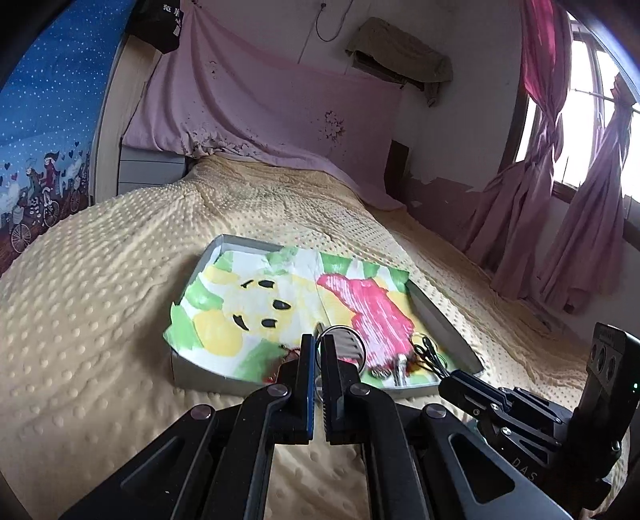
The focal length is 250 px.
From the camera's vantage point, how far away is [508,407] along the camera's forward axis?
117mm

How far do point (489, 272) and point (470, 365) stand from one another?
33.94 inches

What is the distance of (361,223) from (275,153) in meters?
0.717

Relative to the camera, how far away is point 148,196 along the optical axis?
1.424 feet

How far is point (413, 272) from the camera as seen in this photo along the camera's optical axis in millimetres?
567

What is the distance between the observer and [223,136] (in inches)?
42.77

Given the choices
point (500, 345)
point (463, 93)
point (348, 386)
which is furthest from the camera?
point (463, 93)

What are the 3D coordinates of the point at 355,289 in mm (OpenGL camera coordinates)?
(63, -17, -387)

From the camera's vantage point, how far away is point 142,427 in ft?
0.368

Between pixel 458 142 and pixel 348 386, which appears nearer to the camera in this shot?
pixel 348 386

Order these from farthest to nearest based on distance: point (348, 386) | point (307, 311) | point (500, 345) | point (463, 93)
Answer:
point (463, 93)
point (500, 345)
point (307, 311)
point (348, 386)

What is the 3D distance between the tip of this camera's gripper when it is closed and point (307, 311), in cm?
17.1

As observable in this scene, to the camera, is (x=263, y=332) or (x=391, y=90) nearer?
(x=263, y=332)

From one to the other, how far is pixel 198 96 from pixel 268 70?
1.602ft

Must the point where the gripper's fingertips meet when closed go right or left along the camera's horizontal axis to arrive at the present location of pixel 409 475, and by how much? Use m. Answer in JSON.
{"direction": "right", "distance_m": 0.020}

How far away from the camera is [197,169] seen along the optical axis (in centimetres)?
99.0

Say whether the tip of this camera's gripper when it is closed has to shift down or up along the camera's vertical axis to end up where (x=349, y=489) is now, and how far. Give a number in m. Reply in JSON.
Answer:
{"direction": "down", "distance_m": 0.115}

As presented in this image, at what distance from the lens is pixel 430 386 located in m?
0.192

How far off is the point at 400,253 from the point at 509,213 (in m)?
0.654

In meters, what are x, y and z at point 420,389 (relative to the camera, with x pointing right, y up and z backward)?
(0.094, -0.100, -0.192)

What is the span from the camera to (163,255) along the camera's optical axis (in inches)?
11.61

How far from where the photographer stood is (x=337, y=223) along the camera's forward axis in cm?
72.8

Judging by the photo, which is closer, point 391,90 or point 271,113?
point 271,113

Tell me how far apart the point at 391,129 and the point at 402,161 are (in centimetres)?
26.6

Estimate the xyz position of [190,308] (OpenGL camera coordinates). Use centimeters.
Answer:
(-11.6, -2.7, -20.6)

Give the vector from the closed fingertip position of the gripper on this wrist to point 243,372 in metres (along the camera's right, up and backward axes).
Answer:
(-0.061, -0.044, -0.059)

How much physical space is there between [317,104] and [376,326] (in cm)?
158.0
